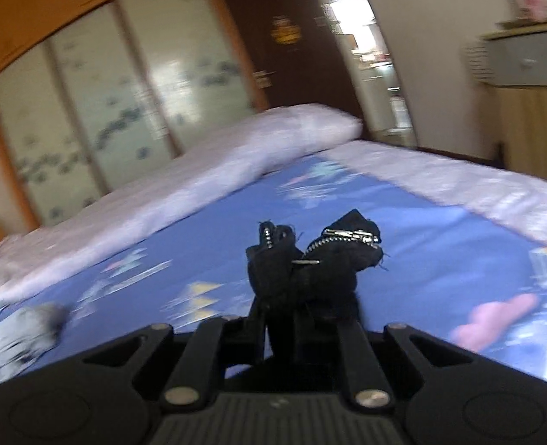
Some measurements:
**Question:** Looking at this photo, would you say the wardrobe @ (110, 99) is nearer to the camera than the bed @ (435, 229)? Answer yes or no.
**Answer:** No

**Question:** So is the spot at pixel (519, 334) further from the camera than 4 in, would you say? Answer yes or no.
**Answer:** Yes

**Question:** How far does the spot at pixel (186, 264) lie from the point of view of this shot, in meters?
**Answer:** 0.660 m

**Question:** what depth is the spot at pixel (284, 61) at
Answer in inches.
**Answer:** 93.1 in

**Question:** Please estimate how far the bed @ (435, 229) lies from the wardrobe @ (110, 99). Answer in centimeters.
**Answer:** 231.1 cm

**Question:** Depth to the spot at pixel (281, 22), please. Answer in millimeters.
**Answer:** 2266 mm

